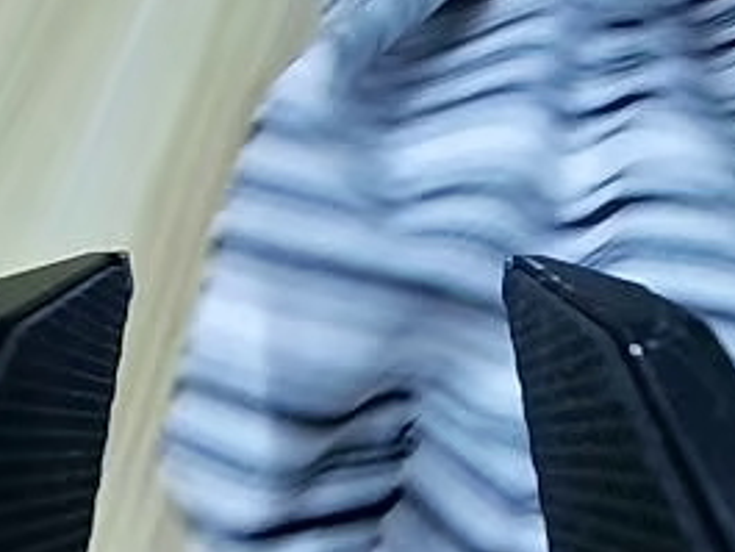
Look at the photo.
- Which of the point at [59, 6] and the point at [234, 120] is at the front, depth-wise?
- The point at [234, 120]
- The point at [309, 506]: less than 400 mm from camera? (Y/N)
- Y
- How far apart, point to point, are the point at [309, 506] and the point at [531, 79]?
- 101 mm
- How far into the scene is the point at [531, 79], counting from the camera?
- 182 mm
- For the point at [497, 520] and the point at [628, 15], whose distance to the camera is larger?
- The point at [628, 15]
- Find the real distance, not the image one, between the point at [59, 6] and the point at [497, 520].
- 216 mm
